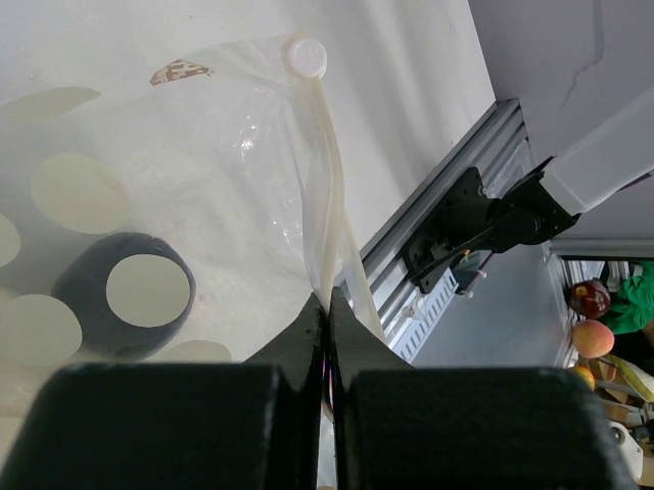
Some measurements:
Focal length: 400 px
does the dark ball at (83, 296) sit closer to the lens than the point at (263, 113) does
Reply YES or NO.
YES
